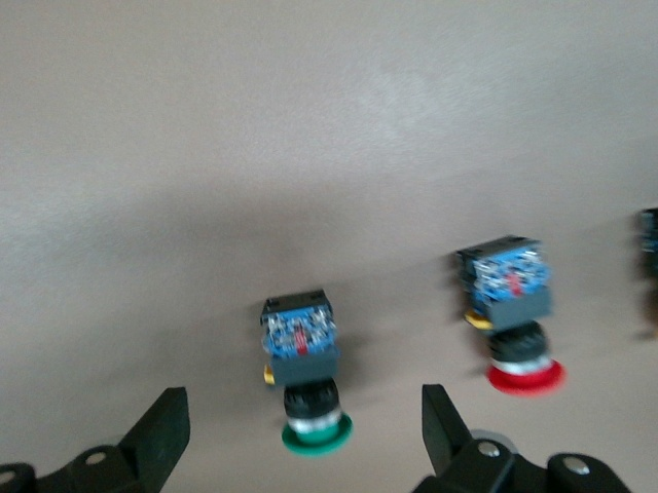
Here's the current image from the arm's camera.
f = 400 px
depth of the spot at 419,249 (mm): 214
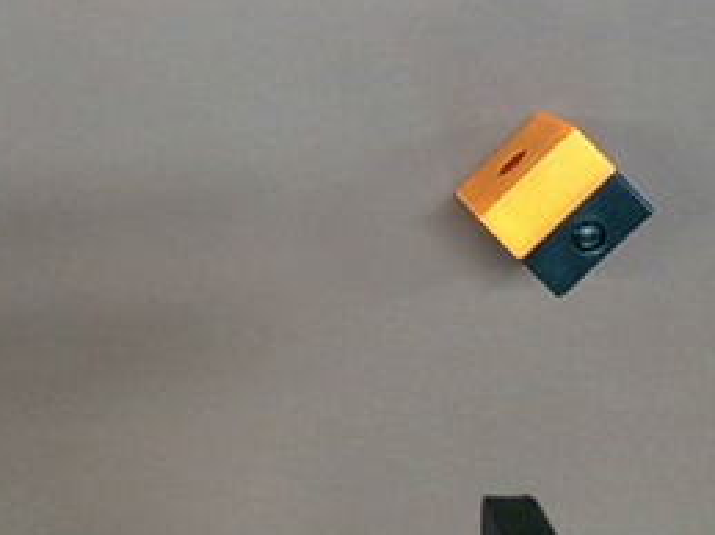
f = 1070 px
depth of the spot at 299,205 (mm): 654
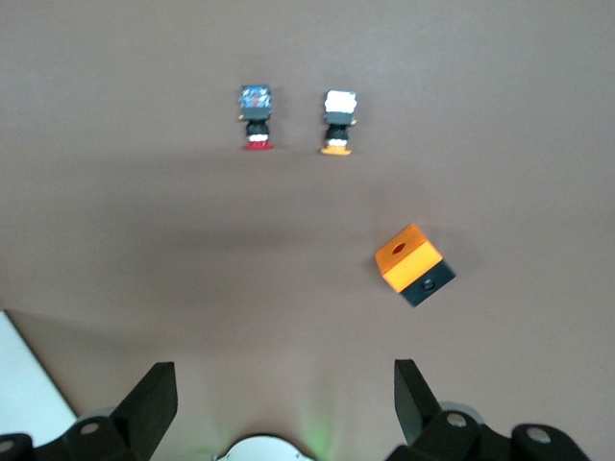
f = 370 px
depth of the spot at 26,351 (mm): 592
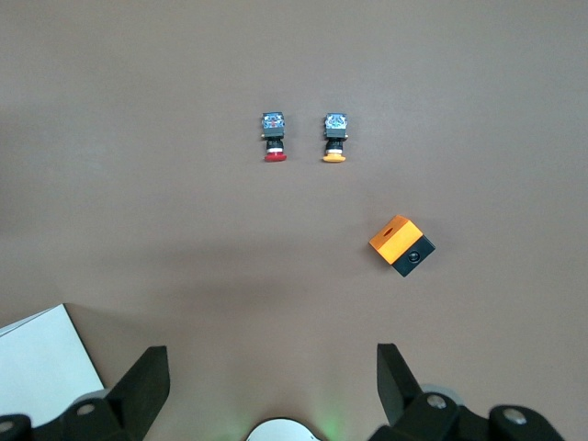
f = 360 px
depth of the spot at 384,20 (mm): 588
